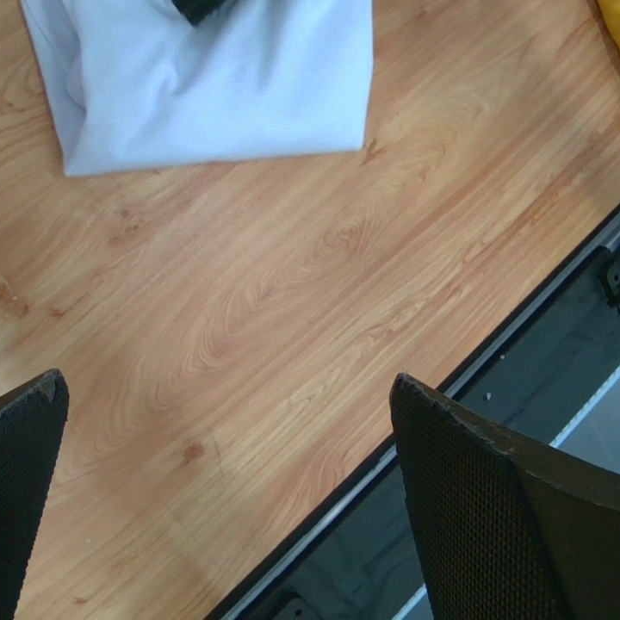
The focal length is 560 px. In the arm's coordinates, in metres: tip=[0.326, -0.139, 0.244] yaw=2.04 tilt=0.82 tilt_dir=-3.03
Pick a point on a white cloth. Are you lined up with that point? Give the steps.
White cloth: at (173, 93)
Spot straight below the gripper: (102, 301)
Gap right in the picture ≈ 0.039 m
Gap up in the picture ≈ 0.127 m
Picture right, in the arm's axes = (cos(yaw), sin(yaw)) = (cos(2.04), sin(2.04)) = (-0.452, 0.892)
Picture up, in the arm's axes = (-sin(yaw), cos(yaw)) = (-0.892, -0.452)
Move = gap right · picture right + gap up · picture up = 0.039 · (-0.452, 0.892) + 0.127 · (-0.892, -0.452) = (-0.131, -0.023) m
New position = tip + move = (0.326, -0.139) + (-0.131, -0.023) = (0.195, -0.162) m
Length of the move = √((-0.131)² + (-0.023)²) = 0.133 m
Lined up (within 0.02 m)? 0.133 ≥ 0.02, so no
